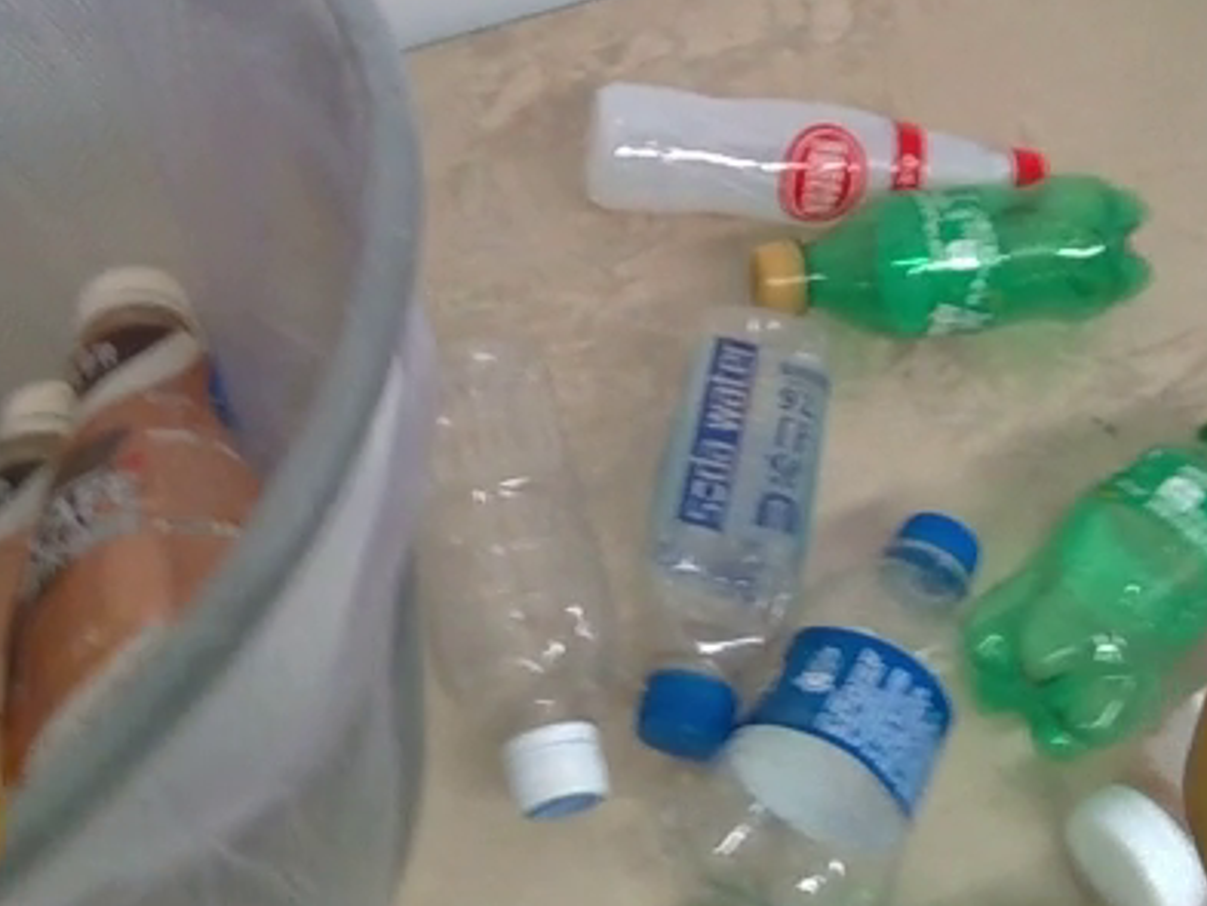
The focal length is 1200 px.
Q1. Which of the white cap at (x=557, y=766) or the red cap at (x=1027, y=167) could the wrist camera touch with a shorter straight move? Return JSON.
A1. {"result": "the white cap"}

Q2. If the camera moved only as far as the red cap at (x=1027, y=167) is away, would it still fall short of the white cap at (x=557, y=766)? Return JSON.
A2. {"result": "no"}

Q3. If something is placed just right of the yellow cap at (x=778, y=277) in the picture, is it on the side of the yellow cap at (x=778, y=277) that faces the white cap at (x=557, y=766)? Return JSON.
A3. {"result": "no"}

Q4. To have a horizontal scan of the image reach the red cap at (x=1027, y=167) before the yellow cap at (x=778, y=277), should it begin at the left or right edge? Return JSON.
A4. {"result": "right"}

